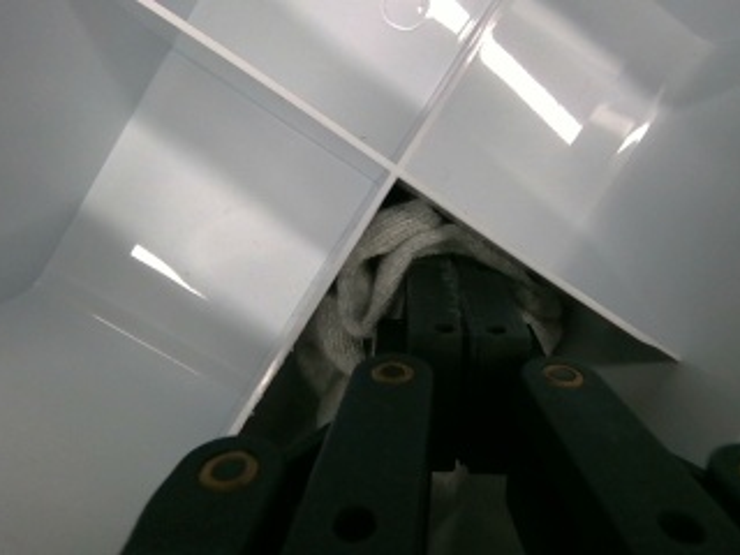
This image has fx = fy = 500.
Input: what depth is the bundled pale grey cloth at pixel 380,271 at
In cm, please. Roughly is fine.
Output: 10
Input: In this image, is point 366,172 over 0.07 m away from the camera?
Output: Yes.
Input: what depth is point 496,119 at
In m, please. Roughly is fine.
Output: 0.13
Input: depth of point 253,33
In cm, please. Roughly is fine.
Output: 12
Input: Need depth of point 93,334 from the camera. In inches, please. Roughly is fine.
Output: 5
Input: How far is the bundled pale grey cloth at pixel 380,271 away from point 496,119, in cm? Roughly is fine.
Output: 6
